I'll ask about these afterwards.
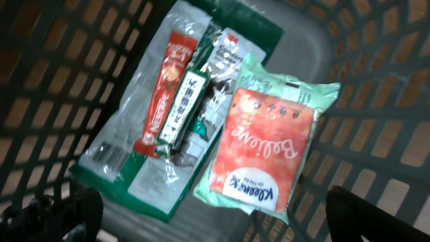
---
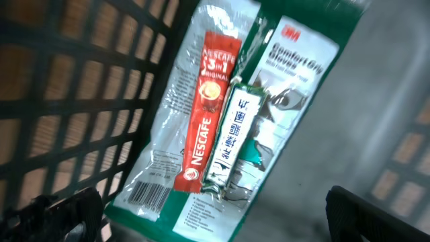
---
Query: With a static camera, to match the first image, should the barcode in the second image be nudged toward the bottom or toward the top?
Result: toward the top
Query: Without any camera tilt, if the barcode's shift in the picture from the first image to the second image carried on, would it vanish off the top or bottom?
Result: bottom
